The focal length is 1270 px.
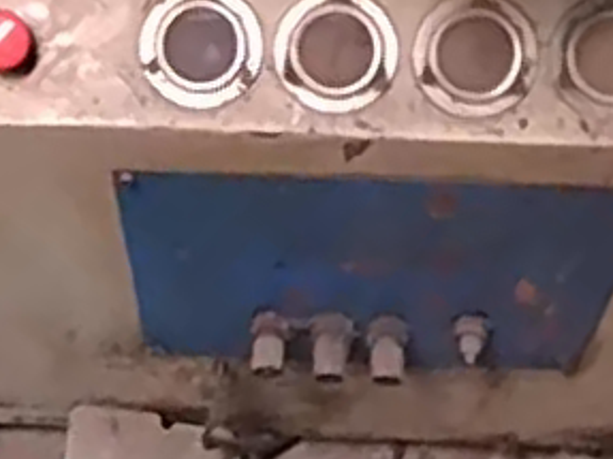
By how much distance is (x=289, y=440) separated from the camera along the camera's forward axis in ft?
4.87

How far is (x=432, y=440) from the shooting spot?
151.0cm

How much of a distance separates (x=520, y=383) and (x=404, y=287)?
249mm

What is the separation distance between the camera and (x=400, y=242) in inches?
43.03

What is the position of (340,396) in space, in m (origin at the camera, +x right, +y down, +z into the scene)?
(0.038, 0.184, 1.399)

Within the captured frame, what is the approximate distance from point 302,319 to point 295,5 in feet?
1.19

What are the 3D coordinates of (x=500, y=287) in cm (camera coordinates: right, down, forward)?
(17.3, 5.2, 113.7)

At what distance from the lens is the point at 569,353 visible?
125.9 centimetres

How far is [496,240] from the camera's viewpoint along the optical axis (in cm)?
107.8

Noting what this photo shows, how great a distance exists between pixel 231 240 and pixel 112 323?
0.722 ft

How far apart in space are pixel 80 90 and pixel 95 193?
0.10m

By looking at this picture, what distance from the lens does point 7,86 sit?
940mm

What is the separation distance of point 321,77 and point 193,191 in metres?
0.15

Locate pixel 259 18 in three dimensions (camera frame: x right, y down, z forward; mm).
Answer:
(-35, -155, 932)

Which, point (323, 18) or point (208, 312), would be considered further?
point (208, 312)

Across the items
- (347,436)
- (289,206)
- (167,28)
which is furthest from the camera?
(347,436)

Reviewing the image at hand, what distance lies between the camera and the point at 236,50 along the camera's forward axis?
0.93 m

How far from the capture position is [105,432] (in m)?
1.40

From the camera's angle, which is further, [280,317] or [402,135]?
[280,317]

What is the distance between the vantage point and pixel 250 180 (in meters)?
1.00

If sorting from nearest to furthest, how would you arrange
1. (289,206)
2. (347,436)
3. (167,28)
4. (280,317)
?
(167,28)
(289,206)
(280,317)
(347,436)

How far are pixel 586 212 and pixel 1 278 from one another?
53.0cm

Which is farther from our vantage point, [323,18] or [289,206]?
[289,206]
